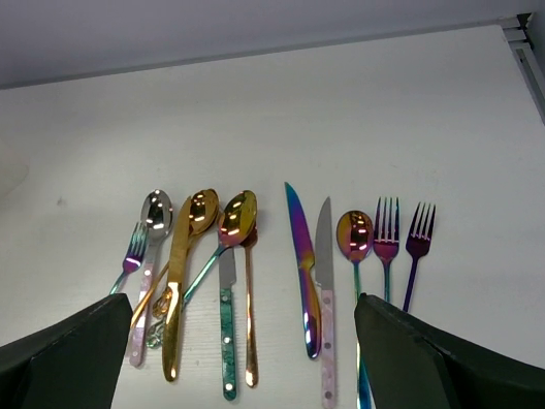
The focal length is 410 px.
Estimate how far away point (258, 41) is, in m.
0.65
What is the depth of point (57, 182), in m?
0.57
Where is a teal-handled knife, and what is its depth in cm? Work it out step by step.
Pixel: (226, 262)
Endpoints: (227, 250), (228, 400)
Apparent size = sqrt((228 - 227)^2 + (400 - 250)^2) = 150 px
Actual size ≈ 16.2 cm
Distance = focal length * actual size / apparent size = 410 * 16.2 / 150 = 44.3 cm
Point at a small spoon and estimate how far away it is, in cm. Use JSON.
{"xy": [354, 234], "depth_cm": 42.6}
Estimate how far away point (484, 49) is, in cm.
55.1
